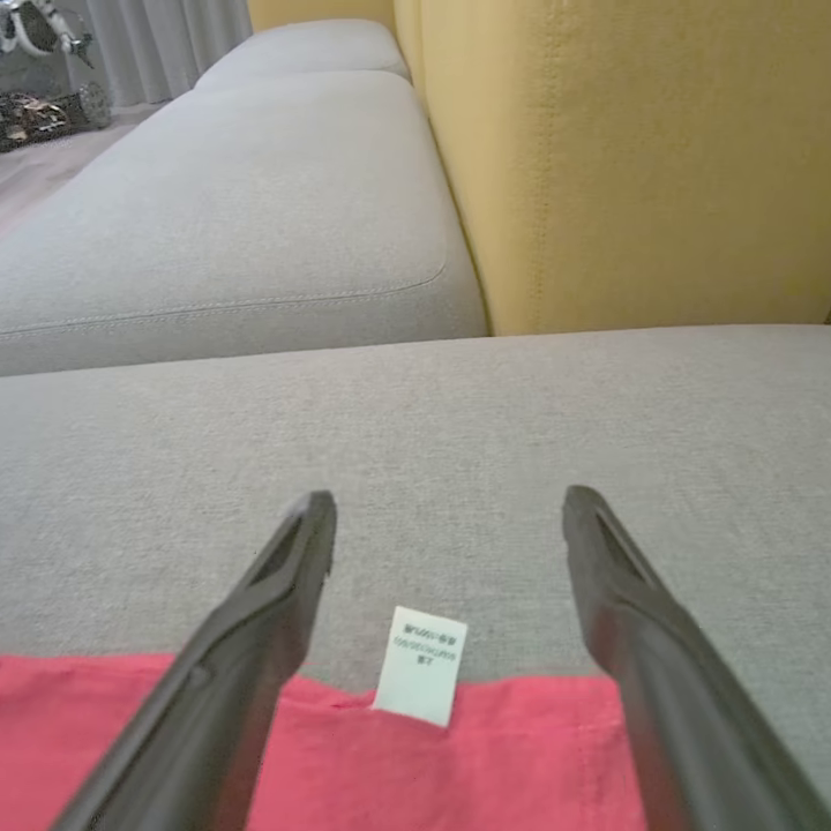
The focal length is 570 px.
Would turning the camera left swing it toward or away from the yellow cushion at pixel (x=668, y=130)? away from
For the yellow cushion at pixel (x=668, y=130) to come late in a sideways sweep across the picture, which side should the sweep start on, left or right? left
